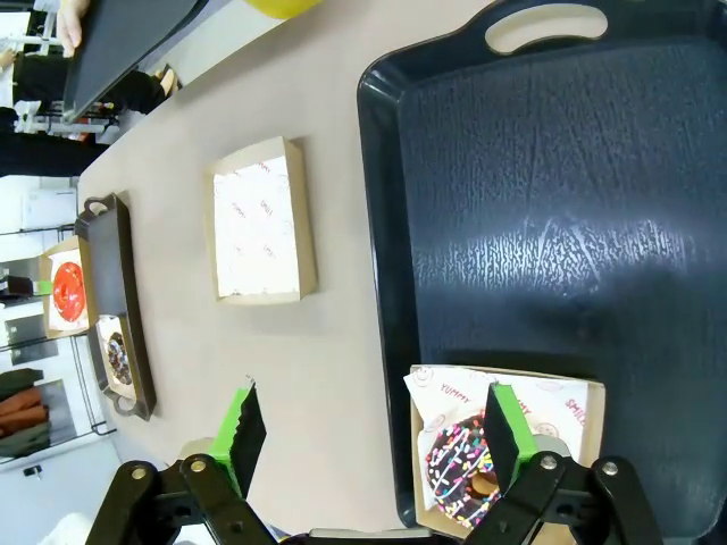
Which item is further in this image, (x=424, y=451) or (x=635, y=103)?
(x=424, y=451)

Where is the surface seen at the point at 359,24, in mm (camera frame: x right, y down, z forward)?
(-5, -223, 308)

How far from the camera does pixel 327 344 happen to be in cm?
37.4

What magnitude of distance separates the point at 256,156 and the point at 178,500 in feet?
1.110

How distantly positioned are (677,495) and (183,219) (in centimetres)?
58.9

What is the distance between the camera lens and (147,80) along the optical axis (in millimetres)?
1758

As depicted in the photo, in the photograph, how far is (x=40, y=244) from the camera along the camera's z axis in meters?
2.905

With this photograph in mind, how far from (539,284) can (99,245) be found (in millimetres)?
781

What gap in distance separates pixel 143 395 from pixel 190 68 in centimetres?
185.7

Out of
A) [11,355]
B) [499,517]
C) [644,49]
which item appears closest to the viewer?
[499,517]

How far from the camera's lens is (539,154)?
241mm

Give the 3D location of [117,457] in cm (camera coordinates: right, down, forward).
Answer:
(-242.5, 171.0, 327.6)

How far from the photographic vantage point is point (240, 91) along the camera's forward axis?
404 millimetres

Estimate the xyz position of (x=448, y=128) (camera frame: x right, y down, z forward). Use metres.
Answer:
(0.059, -0.109, 0.274)

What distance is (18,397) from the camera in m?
2.511

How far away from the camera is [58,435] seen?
2823 millimetres

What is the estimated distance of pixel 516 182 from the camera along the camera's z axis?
25.2 centimetres

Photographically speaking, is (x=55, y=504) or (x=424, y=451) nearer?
(x=424, y=451)

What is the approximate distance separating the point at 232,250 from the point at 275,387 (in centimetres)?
15.4

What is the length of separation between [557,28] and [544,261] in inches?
6.28

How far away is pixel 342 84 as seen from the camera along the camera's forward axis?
0.326m

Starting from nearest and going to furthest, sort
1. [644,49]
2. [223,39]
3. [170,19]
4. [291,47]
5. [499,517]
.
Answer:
[499,517], [644,49], [170,19], [291,47], [223,39]

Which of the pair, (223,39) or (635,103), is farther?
(223,39)
